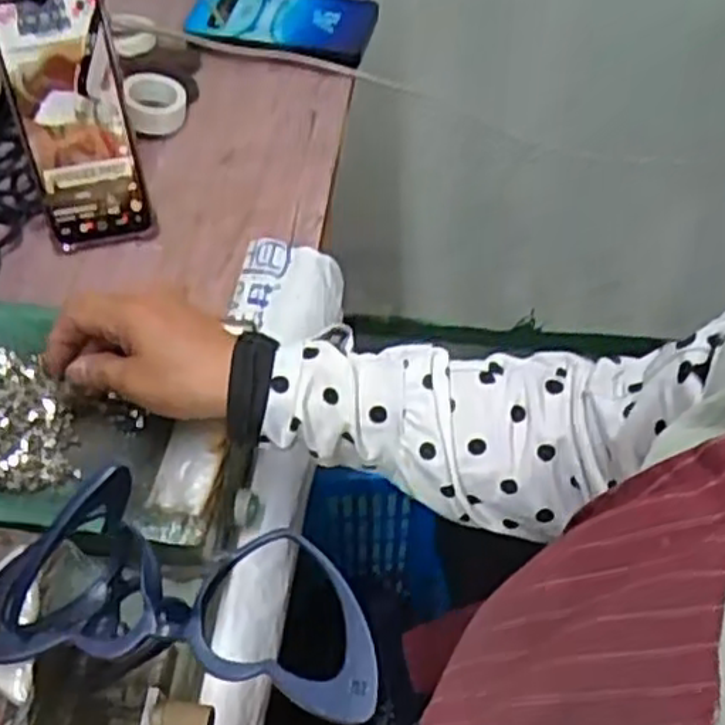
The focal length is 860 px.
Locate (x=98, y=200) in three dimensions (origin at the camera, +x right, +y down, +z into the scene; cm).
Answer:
(-19.7, -11.8, 64.9)

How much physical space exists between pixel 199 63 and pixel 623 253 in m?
0.816

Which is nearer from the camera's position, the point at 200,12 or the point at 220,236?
the point at 220,236

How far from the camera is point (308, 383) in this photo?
1.442 feet

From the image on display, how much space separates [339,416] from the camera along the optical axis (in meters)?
0.441

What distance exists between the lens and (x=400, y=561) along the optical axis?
109.2 cm

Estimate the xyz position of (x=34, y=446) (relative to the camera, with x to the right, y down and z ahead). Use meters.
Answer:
(-0.192, 0.049, 0.486)

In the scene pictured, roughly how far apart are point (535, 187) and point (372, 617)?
2.104 ft

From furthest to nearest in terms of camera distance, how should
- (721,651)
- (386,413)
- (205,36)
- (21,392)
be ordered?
1. (205,36)
2. (21,392)
3. (386,413)
4. (721,651)

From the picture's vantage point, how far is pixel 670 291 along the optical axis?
57.36 inches

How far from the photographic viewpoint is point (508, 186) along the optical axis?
1248 millimetres

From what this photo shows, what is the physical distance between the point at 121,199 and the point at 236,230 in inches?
3.46

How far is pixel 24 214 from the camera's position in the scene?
0.675 meters

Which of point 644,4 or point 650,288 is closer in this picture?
point 644,4

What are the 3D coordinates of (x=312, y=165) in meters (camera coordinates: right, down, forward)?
(-0.041, -0.151, 0.703)

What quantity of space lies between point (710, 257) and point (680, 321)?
0.130 metres

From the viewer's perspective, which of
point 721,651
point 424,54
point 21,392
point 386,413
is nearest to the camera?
point 721,651

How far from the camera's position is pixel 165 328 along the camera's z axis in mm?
447

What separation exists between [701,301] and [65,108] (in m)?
1.135

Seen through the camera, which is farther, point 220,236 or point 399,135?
point 399,135

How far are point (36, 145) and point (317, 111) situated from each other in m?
0.238

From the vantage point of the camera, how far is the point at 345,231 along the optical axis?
124.7cm

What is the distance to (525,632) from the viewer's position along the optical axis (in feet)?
1.046
